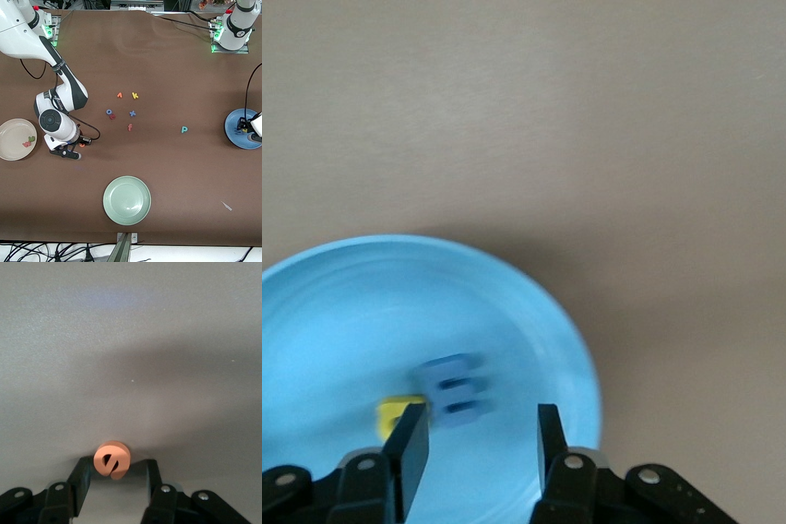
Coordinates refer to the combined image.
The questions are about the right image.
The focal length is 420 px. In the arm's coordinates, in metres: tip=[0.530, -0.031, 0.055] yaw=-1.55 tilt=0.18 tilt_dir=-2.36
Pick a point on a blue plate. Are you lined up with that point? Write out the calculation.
Blue plate: at (287, 329)
Going straight down, the gripper lands at: (474, 363)
Error right in the picture ≈ -0.088 m
Error up in the picture ≈ 0.026 m
Picture right, in the arm's axes = (cos(yaw), sin(yaw)) = (cos(-1.55), sin(-1.55)) = (0.021, -1.000)
Picture up, in the arm's axes = (-sin(yaw), cos(yaw)) = (1.000, 0.021)
Move = error right · picture right + error up · picture up = -0.088 · (0.021, -1.000) + 0.026 · (1.000, 0.021) = (0.024, 0.089) m
New position = tip + move = (0.530, -0.031) + (0.024, 0.089) = (0.554, 0.058) m
Distance to move = √(0.024² + 0.089²) = 0.092 m
Lined up (within 0.02 m)? 0.092 ≥ 0.02, so no
